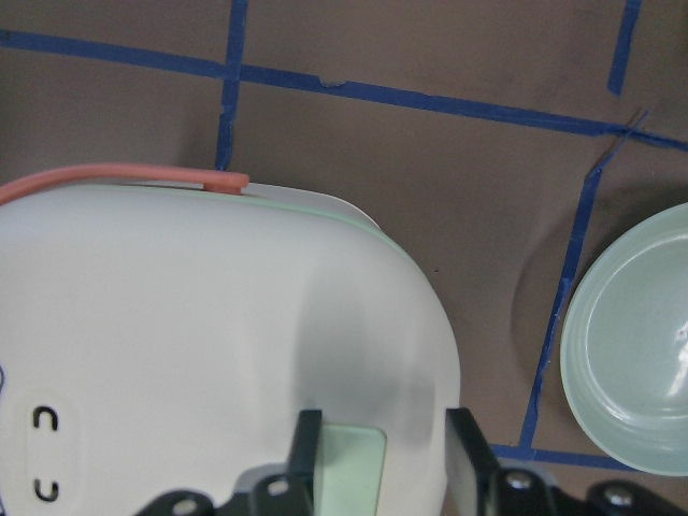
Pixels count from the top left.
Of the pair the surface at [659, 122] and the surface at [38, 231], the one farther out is the surface at [659, 122].
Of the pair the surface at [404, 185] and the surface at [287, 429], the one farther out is the surface at [404, 185].
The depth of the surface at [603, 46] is 30 cm.
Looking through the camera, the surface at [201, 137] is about 31 cm away.
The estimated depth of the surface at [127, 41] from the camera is 29 cm.
